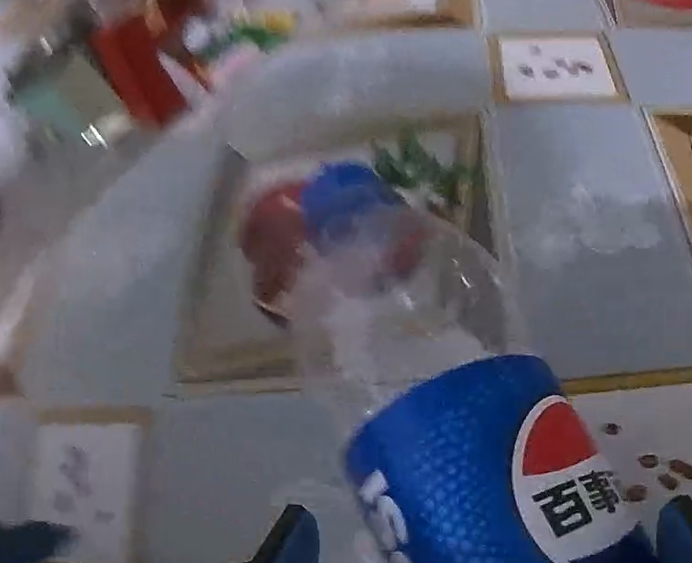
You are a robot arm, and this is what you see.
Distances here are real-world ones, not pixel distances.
Question: How distant is pixel (294, 388) from pixel (384, 284)?
Answer: 3.2 inches

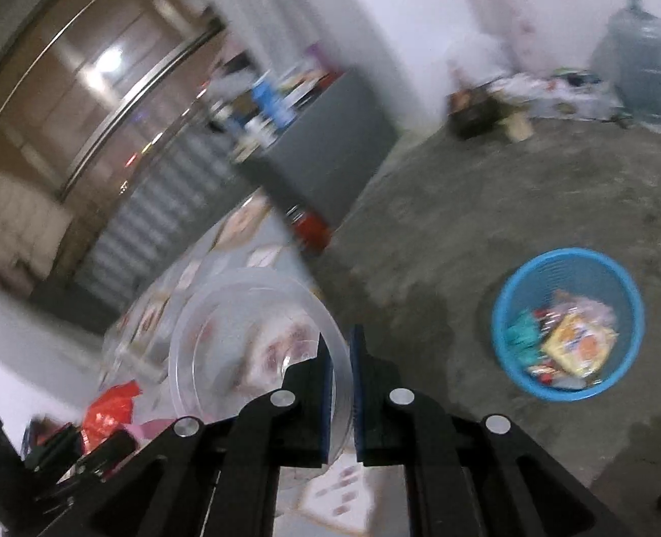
Question: How distant is pixel (527, 75) from pixel (443, 377)?
Answer: 45.9 inches

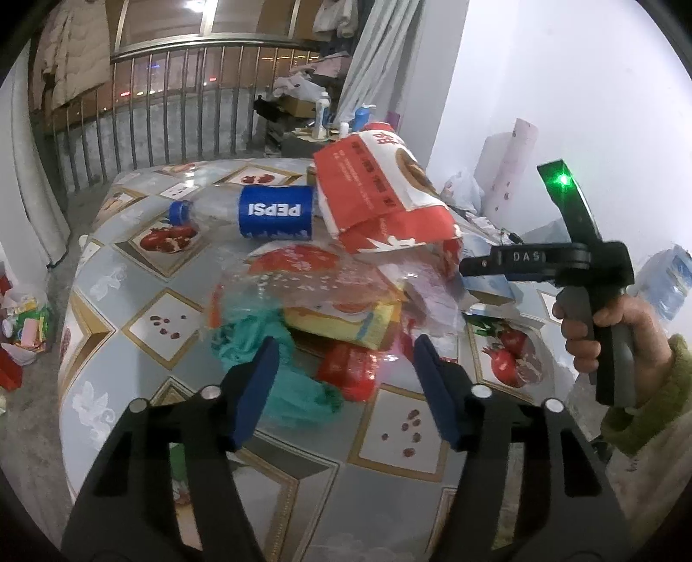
Question: How distant is pixel (443, 216) from pixel (298, 414)?
Answer: 6.5 inches

